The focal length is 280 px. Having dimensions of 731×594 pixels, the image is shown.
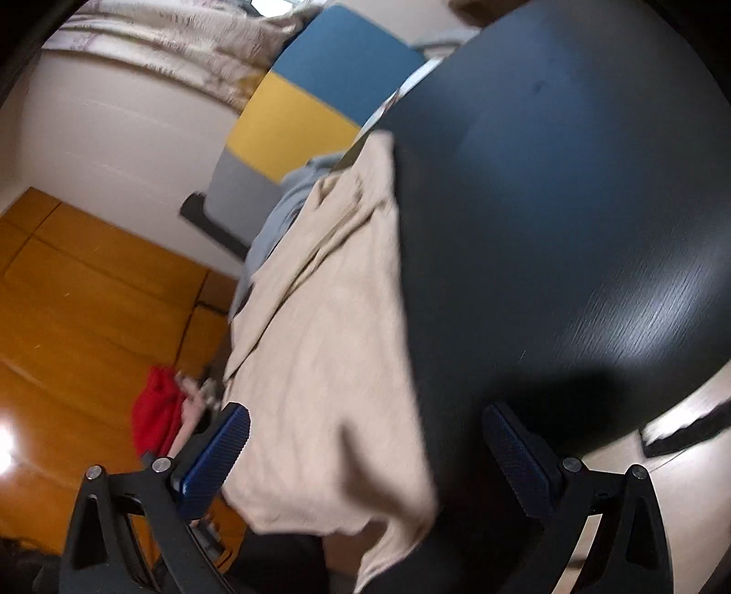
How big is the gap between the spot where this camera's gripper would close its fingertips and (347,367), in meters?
0.063

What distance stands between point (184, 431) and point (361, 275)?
60.6 centimetres

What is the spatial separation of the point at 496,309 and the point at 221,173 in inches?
51.37

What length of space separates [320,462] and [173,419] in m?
0.568

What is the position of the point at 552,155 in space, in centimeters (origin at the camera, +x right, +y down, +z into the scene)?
(10.9, -9.6, 11.5)

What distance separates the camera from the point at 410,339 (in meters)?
0.165

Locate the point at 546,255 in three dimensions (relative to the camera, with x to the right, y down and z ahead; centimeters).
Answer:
(8.4, -3.0, 10.9)

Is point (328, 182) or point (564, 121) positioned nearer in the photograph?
point (564, 121)

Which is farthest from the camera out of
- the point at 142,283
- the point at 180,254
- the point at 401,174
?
the point at 180,254

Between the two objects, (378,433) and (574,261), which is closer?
(574,261)

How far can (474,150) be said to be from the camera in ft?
0.572

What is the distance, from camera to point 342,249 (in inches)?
10.67

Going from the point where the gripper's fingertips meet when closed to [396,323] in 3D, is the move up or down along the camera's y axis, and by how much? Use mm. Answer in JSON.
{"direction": "up", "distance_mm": 34}

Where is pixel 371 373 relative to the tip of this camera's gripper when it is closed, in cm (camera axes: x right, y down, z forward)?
(0.3, -0.3, 4.2)

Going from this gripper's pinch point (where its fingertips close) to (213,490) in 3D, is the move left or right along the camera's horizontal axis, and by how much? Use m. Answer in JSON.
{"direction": "left", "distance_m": 0.052}

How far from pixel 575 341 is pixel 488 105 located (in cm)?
22.0

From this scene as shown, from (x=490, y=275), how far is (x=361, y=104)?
0.977 metres

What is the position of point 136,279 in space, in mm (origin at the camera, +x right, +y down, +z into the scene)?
(-1320, -233, 1216)

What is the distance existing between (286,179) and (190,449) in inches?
42.36

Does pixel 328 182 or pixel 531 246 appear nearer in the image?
pixel 531 246

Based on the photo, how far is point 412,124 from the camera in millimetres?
292

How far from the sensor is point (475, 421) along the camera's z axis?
0.114 m

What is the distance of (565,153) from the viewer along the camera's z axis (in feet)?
0.351

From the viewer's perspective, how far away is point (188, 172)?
1.132m

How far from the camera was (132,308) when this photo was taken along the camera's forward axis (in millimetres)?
1135

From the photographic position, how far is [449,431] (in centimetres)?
12.1

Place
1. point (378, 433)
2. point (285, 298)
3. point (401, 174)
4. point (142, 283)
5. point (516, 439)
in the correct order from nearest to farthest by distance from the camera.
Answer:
point (516, 439) < point (378, 433) < point (401, 174) < point (285, 298) < point (142, 283)
